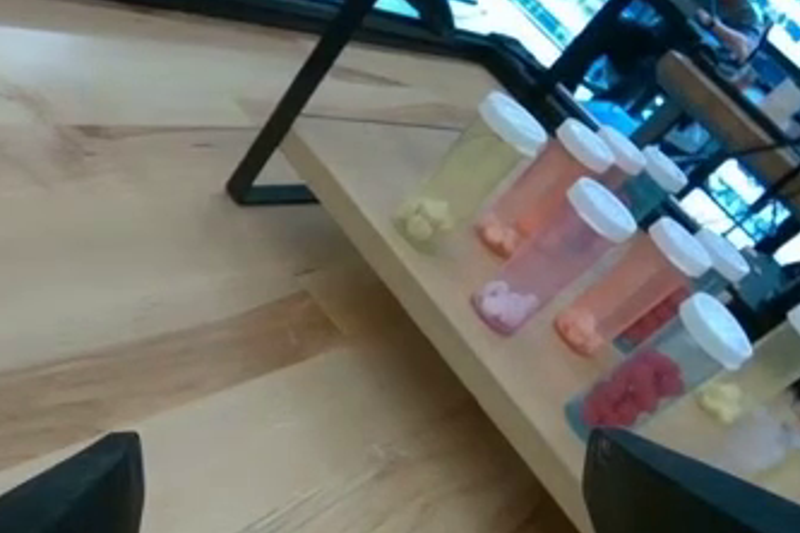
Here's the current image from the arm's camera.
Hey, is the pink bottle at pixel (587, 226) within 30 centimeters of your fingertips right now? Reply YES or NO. YES
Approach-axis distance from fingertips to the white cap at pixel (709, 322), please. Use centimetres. 14.2 centimeters
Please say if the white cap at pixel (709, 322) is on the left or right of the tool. right
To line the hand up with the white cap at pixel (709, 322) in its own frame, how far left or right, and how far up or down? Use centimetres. right by 12.5 centimeters, then down by 2.8 centimeters
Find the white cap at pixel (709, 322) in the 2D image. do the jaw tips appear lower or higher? lower
